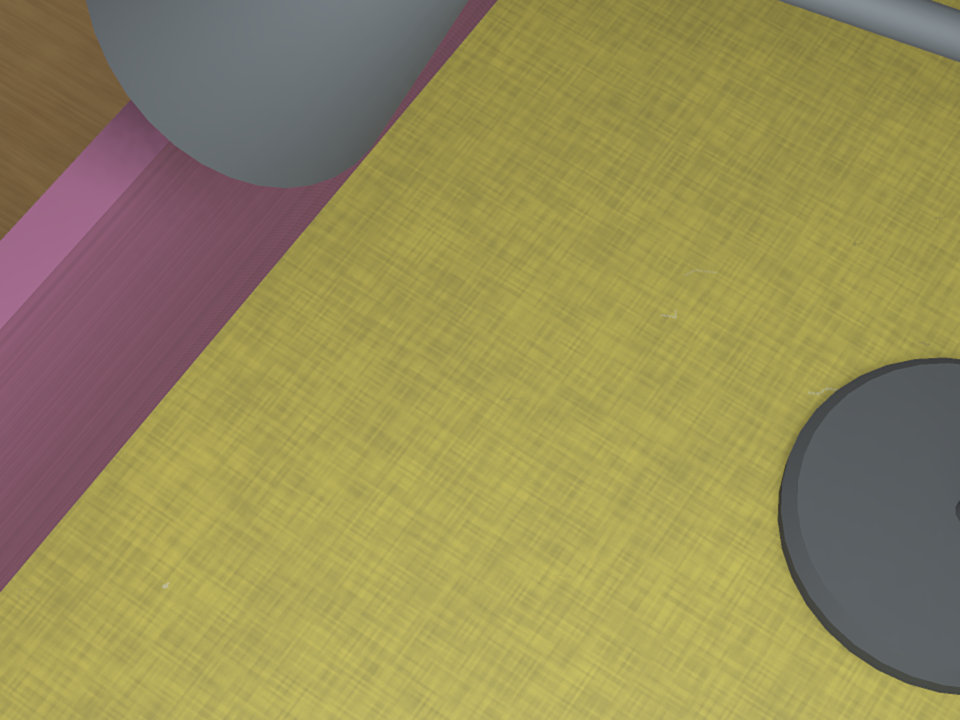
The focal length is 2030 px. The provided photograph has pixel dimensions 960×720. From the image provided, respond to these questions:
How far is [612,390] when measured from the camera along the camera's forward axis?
0.760m

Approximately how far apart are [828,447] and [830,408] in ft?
0.053

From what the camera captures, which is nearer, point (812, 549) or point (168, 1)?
point (168, 1)

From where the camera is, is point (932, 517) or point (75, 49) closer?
point (932, 517)

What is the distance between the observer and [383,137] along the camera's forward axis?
810mm

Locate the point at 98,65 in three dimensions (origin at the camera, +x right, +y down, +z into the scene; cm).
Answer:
(-32.5, -25.1, 173.2)

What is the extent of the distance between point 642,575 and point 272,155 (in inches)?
10.56

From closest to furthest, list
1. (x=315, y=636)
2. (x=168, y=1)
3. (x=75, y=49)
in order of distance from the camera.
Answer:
1. (x=168, y=1)
2. (x=315, y=636)
3. (x=75, y=49)

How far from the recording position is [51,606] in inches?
28.16

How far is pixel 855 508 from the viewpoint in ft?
2.362

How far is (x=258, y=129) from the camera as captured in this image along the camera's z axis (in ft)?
1.672

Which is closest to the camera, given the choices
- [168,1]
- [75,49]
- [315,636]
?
[168,1]

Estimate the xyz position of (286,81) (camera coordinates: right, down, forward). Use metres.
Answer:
(-0.047, -0.068, 0.498)

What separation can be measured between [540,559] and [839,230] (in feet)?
0.600

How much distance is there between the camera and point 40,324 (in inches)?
24.95

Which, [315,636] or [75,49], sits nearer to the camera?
[315,636]

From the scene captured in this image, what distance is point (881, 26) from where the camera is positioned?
487 millimetres

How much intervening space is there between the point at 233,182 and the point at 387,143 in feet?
0.383

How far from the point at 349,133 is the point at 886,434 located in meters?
0.290

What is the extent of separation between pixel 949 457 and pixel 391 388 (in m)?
0.205

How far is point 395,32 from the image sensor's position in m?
0.490

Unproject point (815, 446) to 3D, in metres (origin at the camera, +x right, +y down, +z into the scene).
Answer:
(0.121, 0.031, 0.731)

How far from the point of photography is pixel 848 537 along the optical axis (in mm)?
715
